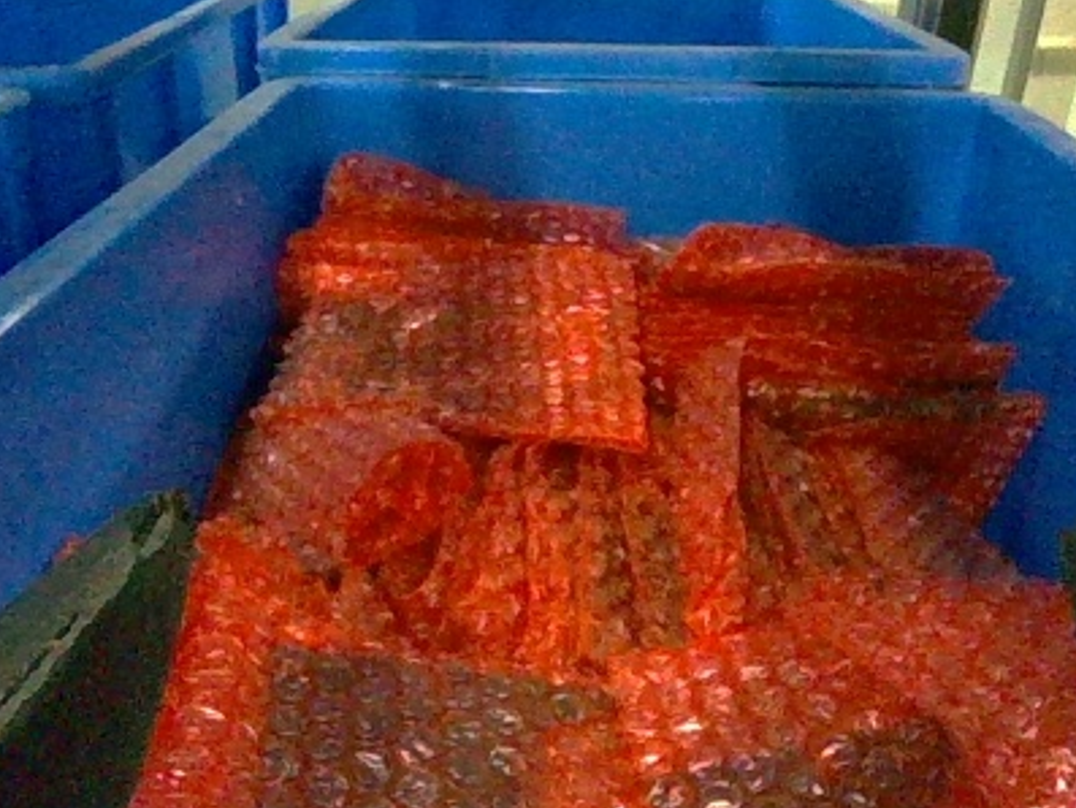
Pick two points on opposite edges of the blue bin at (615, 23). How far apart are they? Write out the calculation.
Real size ≈ 35.8 cm
Edge pixels: (305, 19), (912, 27)
Apparent size = sqrt((912 - 305)^2 + (27 - 19)^2) = 607 px
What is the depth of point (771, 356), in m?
0.418
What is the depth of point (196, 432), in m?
0.377
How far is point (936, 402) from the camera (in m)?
0.412
